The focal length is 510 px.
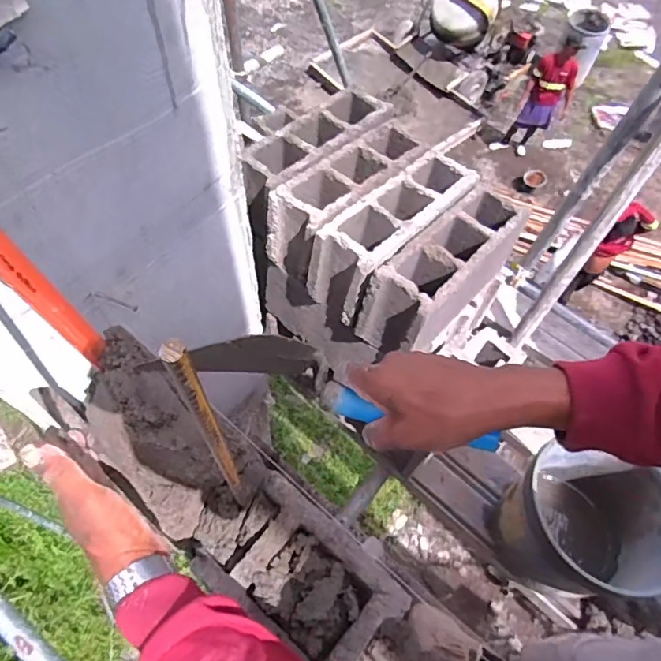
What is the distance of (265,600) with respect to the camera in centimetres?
46.5

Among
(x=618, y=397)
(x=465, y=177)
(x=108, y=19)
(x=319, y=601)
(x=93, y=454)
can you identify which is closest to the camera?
(x=618, y=397)

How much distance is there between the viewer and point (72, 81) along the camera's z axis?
432mm

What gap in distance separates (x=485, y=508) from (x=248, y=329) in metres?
0.810

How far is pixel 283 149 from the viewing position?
109.7 cm

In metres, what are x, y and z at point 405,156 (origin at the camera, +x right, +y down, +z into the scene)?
(0.168, -0.391, 1.138)

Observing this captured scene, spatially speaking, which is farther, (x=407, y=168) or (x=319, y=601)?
(x=407, y=168)

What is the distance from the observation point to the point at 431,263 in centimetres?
97.9

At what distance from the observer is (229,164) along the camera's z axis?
0.680m

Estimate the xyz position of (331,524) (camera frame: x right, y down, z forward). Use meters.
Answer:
(0.001, 0.194, 0.505)

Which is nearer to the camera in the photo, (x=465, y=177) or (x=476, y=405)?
(x=476, y=405)

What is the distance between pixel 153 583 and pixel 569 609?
4.050ft

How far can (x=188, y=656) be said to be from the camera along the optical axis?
332 millimetres

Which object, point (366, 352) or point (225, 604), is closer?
point (225, 604)

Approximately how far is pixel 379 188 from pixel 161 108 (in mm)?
604

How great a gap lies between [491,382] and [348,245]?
619mm

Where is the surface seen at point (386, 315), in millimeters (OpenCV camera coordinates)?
(107, -28, 959)

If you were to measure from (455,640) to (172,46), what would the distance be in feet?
4.374

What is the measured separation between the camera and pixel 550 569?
43.12 inches

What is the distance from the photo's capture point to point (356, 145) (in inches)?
44.90

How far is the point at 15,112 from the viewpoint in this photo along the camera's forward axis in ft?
1.361

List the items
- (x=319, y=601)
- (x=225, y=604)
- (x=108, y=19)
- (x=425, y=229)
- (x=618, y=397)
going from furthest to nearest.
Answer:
(x=425, y=229) > (x=319, y=601) > (x=108, y=19) > (x=225, y=604) > (x=618, y=397)

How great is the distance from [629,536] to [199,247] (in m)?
1.176
